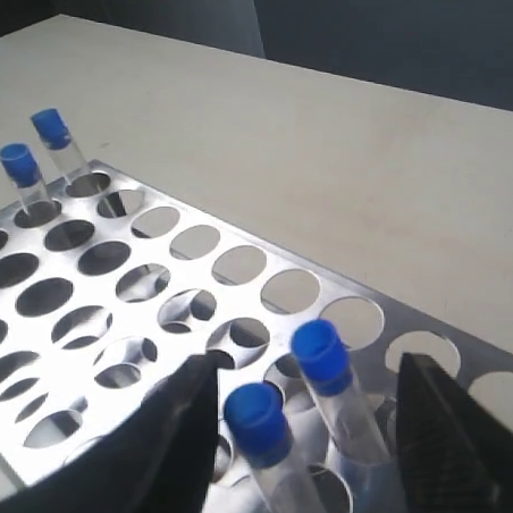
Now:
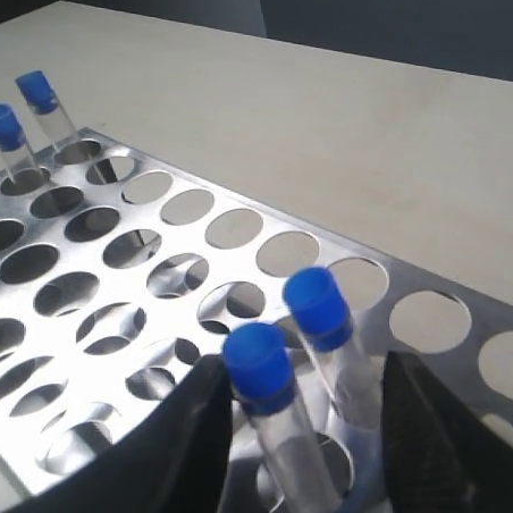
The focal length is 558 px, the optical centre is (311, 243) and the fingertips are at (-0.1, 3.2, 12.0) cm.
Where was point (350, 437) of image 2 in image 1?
[348, 471]
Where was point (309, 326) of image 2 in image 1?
[313, 375]
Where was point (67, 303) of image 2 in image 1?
[82, 336]
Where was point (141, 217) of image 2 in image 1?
[150, 251]
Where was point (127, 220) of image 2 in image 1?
[137, 254]
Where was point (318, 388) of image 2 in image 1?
[317, 423]
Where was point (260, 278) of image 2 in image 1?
[265, 315]
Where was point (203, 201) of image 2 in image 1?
[210, 236]
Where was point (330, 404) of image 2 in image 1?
[330, 438]
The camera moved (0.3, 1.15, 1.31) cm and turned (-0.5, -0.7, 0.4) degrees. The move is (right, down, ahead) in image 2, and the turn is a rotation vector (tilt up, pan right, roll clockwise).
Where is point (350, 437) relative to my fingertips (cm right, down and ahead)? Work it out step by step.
In image 1: (348, 471)
Lens distortion: small
Without the rotation = (348, 471) rotated by (0.5, 0.7, -0.4) degrees = (356, 465)
Parallax in y = 465 − 437 = 28 px
Pixels from centre = 465 − 243 = 222 px
Depth = (focal length × move down − pixels from centre × move ahead) / parallax = (558 × 1.15 − 222 × 1.31) / 28 = (641.7 − 290.82) / 28 = 350.88 / 28 = 12.5 cm
Right of the camera = (x − centre x) × depth / focal length = (350 − 311) × 12.5 / 558 = 0.9 cm
Down from the camera = (y − centre y) × depth / focal length = (437 − 243) × 12.5 / 558 = 4.3 cm
From the fingertips = (right, down, depth) − fingertips = (0.9, 4.3, 12.5) − (-0.1, 3.2, 12.0) = (1.0, 1.1, 0.5) cm
Is that point where the fingertips would close? maybe
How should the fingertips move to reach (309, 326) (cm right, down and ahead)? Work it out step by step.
In image 1: (313, 375)
Lens distortion: small
Without the rotation = (313, 375) rotated by (0.5, 0.7, -0.4) degrees = (321, 370)
Parallax in y = 370 − 326 = 44 px
Pixels from centre = 370 − 243 = 127 px
Depth = (focal length × move down − pixels from centre × move ahead) / parallax = (558 × 1.15 − 127 × 1.31) / 44 = (641.7 − 166.37) / 44 = 475.33 / 44 = 10.8 cm
Right of the camera = (x − centre x) × depth / focal length = (309 − 311) × 10.8 / 558 = 0.0 cm
Down from the camera = (y − centre y) × depth / focal length = (326 − 243) × 10.8 / 558 = 1.6 cm
From the fingertips = (right, down, depth) − fingertips = (0.0, 1.6, 10.8) − (-0.1, 3.2, 12.0) = (0.1, -1.6, -1.2) cm
Is that point where the fingertips would close? no
